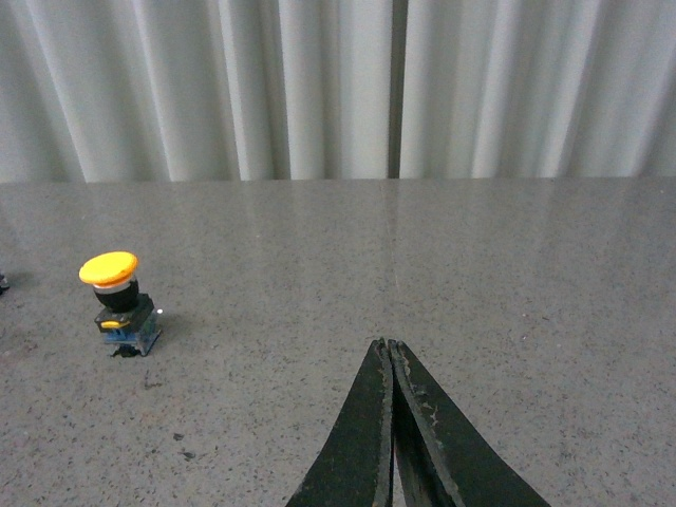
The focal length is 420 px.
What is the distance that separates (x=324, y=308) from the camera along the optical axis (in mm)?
386

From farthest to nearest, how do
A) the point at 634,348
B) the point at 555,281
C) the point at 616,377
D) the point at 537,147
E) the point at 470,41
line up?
the point at 537,147, the point at 470,41, the point at 555,281, the point at 634,348, the point at 616,377

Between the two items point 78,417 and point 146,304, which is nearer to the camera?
point 78,417

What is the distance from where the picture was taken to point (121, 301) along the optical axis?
0.313 metres

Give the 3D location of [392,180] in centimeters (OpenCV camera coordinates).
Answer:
(8.7, -12.6, 67.9)

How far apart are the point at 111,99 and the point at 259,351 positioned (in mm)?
557

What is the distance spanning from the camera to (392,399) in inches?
3.15

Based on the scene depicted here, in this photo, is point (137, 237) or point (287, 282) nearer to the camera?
point (287, 282)

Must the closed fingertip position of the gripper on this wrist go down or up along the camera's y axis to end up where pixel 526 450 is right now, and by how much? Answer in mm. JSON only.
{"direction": "down", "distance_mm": 96}

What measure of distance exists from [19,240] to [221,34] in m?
0.393

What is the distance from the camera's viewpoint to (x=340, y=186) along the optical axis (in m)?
0.654

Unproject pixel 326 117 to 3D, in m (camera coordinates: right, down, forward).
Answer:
(-0.019, -0.227, 0.678)

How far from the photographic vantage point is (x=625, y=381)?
1.002 ft

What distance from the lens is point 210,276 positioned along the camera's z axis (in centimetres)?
43.5

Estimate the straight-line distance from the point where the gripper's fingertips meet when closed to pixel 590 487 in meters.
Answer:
0.221

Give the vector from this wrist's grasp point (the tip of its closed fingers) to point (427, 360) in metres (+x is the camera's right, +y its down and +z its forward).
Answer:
(0.061, 0.057, 0.226)

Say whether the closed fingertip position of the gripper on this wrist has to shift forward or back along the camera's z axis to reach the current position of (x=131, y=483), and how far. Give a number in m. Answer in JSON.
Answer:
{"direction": "forward", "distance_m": 0.142}

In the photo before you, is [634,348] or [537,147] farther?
[537,147]

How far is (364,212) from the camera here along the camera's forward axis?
0.571 meters

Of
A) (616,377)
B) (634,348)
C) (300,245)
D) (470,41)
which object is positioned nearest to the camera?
(616,377)

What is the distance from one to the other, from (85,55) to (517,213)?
670mm

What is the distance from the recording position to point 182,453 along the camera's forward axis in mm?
258

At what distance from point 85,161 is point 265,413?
2.019 feet

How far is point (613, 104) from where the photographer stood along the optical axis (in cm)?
65.4

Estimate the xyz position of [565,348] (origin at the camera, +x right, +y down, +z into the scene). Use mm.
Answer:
(184, 72, 337)

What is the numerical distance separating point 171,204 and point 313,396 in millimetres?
416

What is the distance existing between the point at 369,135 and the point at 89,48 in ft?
1.450
